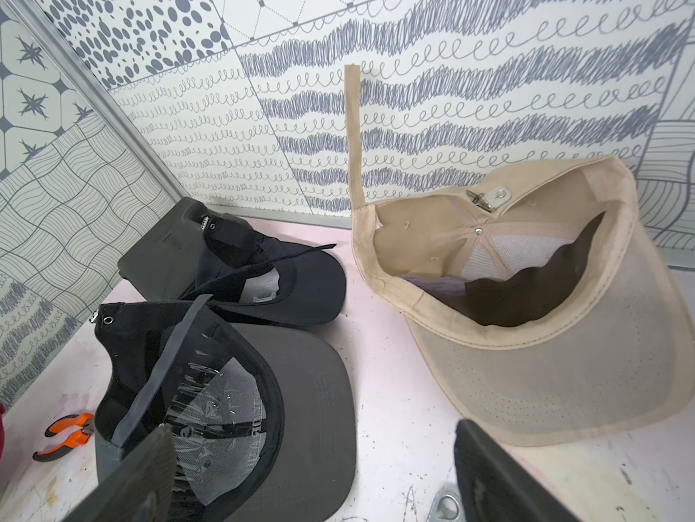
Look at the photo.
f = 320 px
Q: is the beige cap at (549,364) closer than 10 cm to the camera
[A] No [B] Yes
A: A
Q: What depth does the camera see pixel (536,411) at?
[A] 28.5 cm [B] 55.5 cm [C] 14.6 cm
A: A
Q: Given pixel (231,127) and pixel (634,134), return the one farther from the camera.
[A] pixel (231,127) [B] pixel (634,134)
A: A
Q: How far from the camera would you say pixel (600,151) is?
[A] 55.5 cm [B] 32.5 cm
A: B
